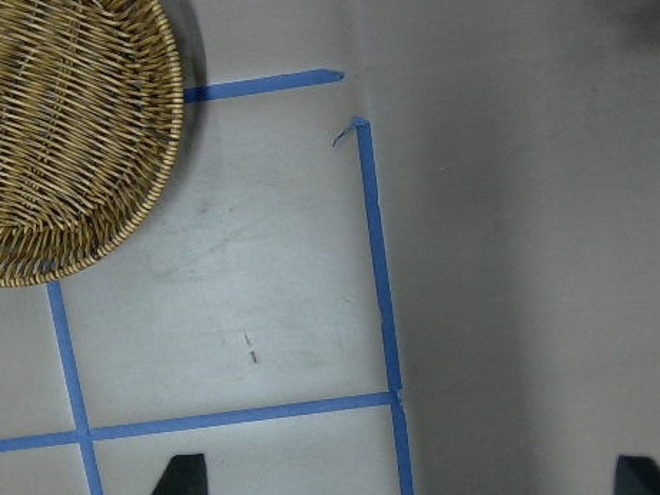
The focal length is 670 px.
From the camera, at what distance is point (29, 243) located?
0.461m

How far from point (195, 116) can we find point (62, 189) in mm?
104

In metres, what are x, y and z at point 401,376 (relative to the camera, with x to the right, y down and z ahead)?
(0.053, 0.095, 0.488)

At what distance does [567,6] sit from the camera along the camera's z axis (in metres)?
0.439

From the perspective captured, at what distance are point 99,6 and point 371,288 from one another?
260mm

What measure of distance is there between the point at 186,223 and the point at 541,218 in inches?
9.82

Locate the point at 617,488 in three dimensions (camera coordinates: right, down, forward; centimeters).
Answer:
(6.1, 5.1, 13.8)

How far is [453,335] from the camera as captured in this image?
1.581ft

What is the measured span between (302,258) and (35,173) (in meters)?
0.190

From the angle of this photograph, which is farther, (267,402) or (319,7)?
(267,402)

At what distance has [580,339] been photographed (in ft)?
1.578

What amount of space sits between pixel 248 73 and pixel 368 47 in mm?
82

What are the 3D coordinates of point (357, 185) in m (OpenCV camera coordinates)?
(0.019, -0.043, 0.465)

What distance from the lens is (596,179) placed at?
460mm

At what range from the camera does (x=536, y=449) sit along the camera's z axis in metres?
0.497

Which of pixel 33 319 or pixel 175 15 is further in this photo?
pixel 33 319

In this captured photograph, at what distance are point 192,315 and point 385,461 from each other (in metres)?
0.181

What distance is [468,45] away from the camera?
0.446 meters

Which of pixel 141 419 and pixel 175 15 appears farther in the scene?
pixel 141 419

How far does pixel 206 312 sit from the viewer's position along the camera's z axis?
48.4 centimetres

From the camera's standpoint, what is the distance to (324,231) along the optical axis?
18.55 inches
